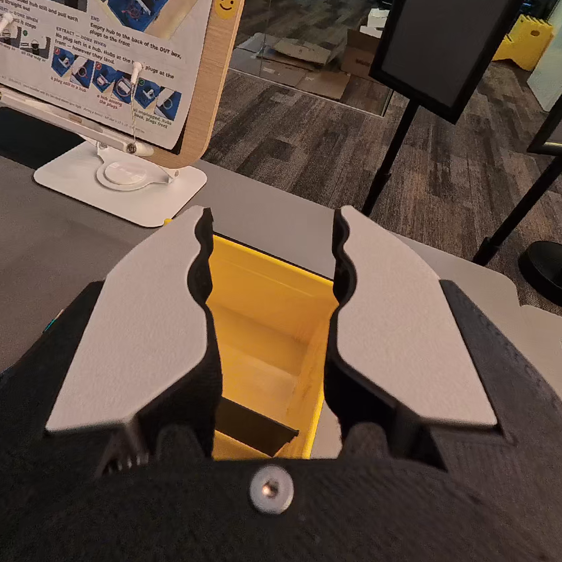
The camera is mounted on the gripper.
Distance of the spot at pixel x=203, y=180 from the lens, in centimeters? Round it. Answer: about 61 centimeters
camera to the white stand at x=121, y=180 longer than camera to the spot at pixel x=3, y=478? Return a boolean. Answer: true
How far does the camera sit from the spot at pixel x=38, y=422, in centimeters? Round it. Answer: about 7 centimeters
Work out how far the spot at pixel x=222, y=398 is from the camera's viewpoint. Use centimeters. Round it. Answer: about 32 centimeters
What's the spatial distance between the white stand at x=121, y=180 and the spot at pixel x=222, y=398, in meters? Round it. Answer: about 0.40 meters
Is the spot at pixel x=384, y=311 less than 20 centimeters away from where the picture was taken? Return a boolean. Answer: true
